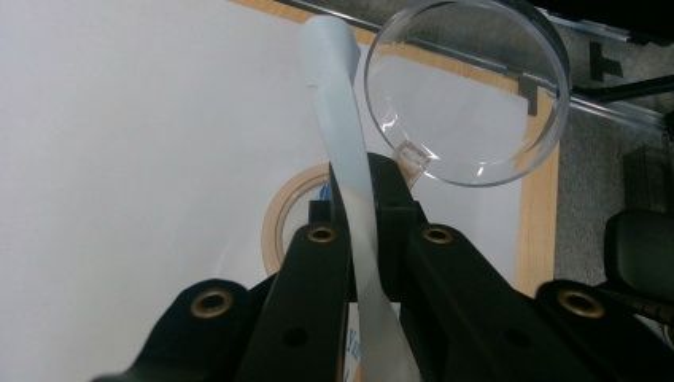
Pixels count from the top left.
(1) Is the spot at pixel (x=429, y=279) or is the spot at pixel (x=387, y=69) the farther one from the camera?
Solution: the spot at pixel (x=387, y=69)
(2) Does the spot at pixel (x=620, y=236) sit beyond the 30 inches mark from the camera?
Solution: no
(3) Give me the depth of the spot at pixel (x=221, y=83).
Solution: about 11.8 inches
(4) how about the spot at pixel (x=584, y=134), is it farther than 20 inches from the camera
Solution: yes
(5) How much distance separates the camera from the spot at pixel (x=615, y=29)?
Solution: about 52.5 inches
